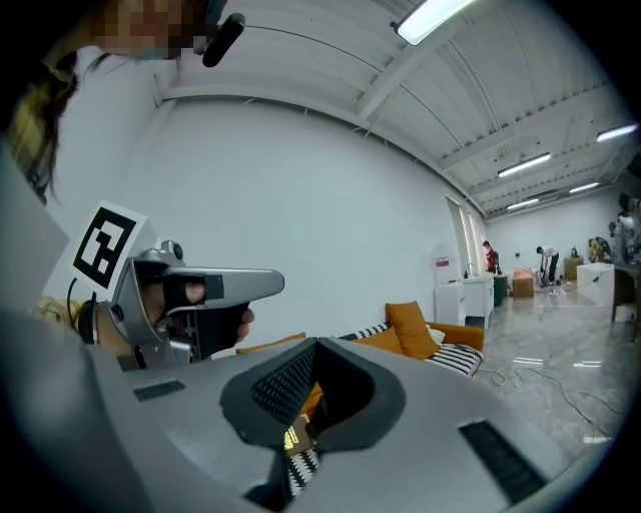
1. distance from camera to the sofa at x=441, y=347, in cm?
Approximately 93.0cm
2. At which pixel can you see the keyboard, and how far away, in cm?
Keyboard not found
